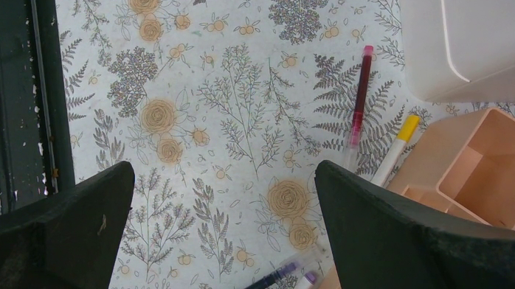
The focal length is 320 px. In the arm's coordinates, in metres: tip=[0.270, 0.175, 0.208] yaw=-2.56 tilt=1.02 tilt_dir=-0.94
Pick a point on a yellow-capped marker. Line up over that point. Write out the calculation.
Yellow-capped marker: at (410, 124)
Spot straight below the gripper: (242, 172)
Offset right in the picture ≈ 0.178 m
Offset up in the picture ≈ 0.048 m
Picture right, in the arm's axes = (cos(yaw), sin(yaw)) = (cos(-2.56), sin(-2.56)) = (-0.836, -0.549)
Picture up, in the arm's axes = (-sin(yaw), cos(yaw)) = (0.549, -0.836)
Move = offset right · picture right + offset up · picture up = 0.178 · (-0.836, -0.549) + 0.048 · (0.549, -0.836) = (-0.122, -0.138) m
Goal = tip + move = (0.270, 0.175) + (-0.122, -0.138) = (0.148, 0.037) m
Length of the move = √((-0.122)² + (-0.138)²) = 0.184 m
Lined up already (within 0.02 m)? 0.184 ≥ 0.02, so no
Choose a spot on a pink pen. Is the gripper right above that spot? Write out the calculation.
Pink pen: at (350, 149)
Spot straight below the gripper: (242, 172)
Offset right in the picture ≈ 0.115 m
Offset up in the picture ≈ 0.024 m
Picture right, in the arm's axes = (cos(yaw), sin(yaw)) = (cos(-2.56), sin(-2.56)) = (-0.836, -0.549)
Picture up, in the arm's axes = (-sin(yaw), cos(yaw)) = (0.549, -0.836)
Move = offset right · picture right + offset up · picture up = 0.115 · (-0.836, -0.549) + 0.024 · (0.549, -0.836) = (-0.083, -0.083) m
Goal = tip + move = (0.270, 0.175) + (-0.083, -0.083) = (0.187, 0.092) m
Length of the move = √((-0.083)² + (-0.083)²) = 0.117 m
Lined up (within 0.02 m)? 0.117 ≥ 0.02, so no
